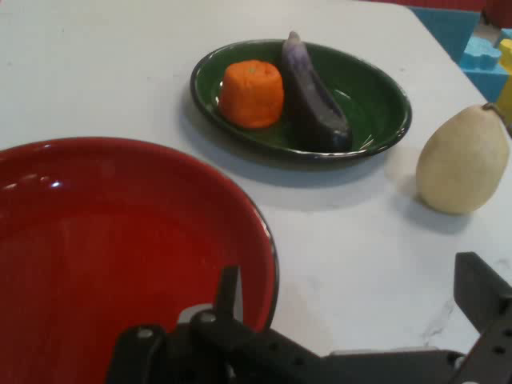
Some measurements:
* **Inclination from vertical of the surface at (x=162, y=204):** 66 degrees
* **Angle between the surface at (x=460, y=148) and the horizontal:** 65 degrees
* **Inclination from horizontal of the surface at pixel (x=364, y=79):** 52 degrees
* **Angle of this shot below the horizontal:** 42 degrees
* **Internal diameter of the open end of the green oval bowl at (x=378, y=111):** 8 inches
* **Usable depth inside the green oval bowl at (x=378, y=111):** 1 inch
